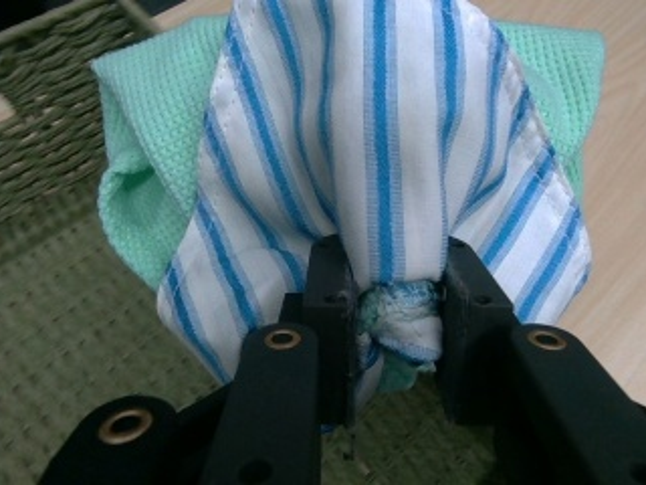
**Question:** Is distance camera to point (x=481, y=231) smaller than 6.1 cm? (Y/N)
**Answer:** N.

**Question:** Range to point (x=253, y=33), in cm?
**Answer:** 10.7 cm from the camera.

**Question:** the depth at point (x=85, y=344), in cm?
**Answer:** I'd say 28.3 cm.

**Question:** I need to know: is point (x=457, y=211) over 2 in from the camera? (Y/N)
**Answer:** Y.

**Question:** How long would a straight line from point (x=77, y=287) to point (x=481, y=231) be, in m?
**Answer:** Roughly 0.283 m in a straight line.

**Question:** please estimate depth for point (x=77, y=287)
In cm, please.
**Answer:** Estimated at 30.0 cm.

